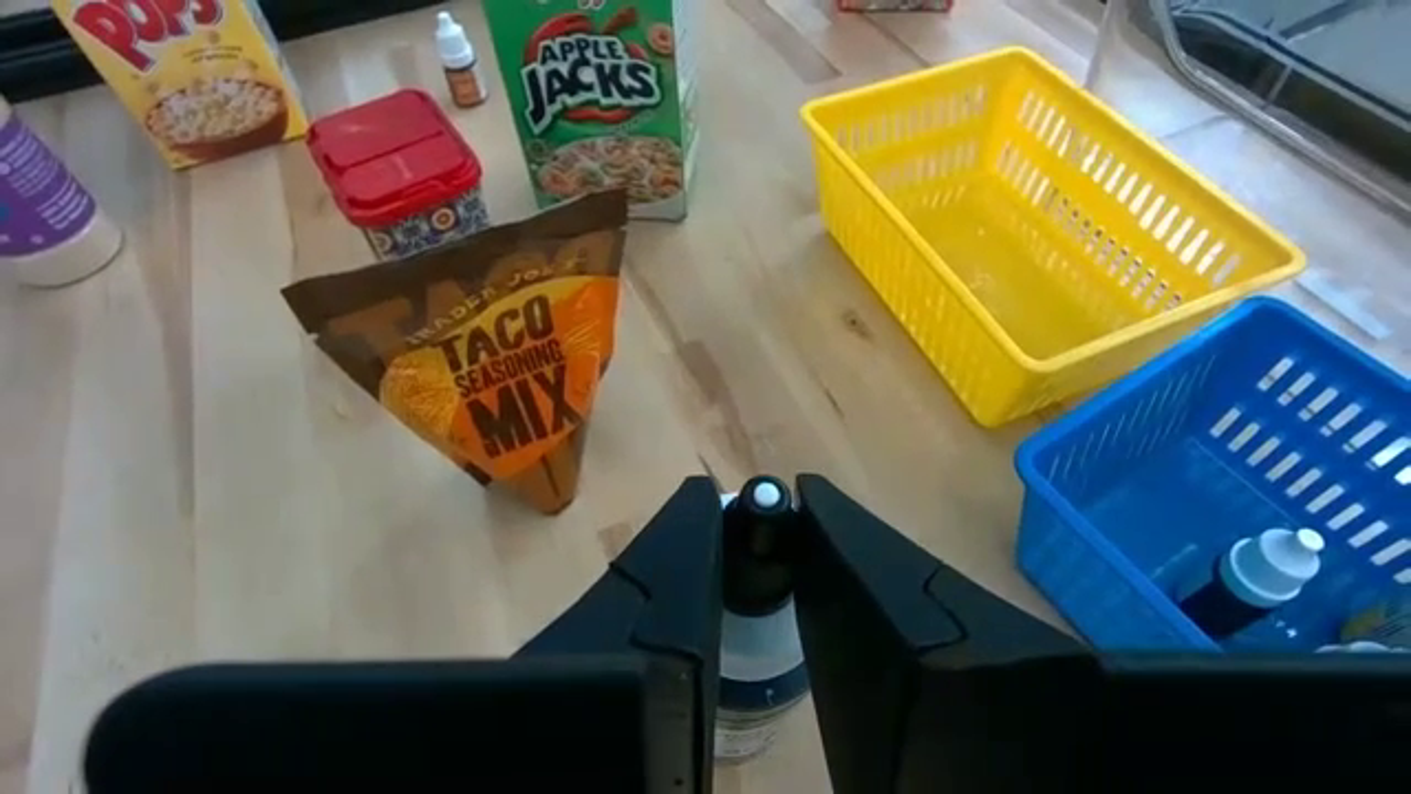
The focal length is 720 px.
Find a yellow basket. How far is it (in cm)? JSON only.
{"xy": [1046, 245], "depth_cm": 31.1}
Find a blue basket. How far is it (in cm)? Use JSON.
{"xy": [1246, 440], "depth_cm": 23.8}
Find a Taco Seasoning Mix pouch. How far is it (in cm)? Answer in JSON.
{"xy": [464, 327], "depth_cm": 18.7}
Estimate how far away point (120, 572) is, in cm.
24.3
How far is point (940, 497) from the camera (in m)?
0.248
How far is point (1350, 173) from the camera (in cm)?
33.6
